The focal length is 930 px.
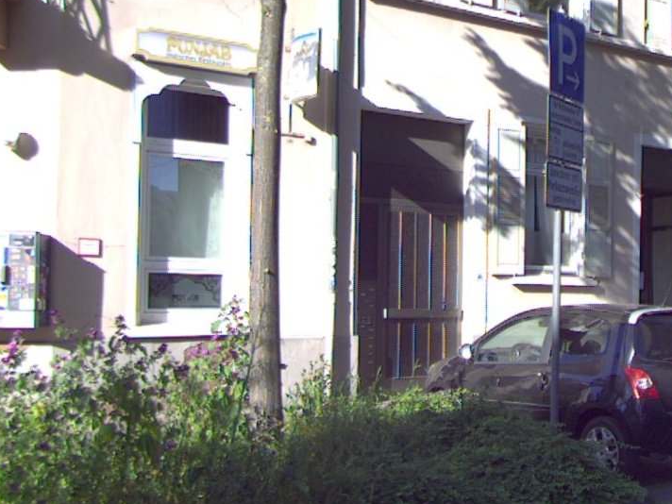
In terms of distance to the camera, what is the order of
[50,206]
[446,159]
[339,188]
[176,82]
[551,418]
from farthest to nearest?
[446,159]
[339,188]
[176,82]
[50,206]
[551,418]

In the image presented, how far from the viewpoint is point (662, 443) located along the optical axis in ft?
24.6

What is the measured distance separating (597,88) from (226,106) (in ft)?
20.9

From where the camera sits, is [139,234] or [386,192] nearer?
[139,234]

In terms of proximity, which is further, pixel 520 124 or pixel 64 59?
pixel 520 124

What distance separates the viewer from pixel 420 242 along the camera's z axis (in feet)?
45.0

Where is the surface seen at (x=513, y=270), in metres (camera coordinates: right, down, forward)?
(2.73, 0.27, 14.02)

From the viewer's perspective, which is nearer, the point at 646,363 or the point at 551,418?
the point at 551,418

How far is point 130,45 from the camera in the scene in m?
11.6

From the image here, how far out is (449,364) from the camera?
30.8ft

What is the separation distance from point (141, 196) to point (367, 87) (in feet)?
11.3

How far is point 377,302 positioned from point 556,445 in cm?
698

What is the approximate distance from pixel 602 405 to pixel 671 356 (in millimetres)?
708

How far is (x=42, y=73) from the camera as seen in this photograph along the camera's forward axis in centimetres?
1116

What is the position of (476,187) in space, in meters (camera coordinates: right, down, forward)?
(2.11, -0.93, 13.83)

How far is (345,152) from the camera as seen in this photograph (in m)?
12.8

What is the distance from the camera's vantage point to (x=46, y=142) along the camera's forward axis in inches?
438

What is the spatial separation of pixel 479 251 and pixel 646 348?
640cm

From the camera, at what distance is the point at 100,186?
11383mm

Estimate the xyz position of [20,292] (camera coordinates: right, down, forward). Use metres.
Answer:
(-3.38, 0.43, 10.57)

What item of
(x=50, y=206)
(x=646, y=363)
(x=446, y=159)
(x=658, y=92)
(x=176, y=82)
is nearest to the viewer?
(x=646, y=363)

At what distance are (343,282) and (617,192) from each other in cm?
541

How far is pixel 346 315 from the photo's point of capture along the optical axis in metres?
12.8
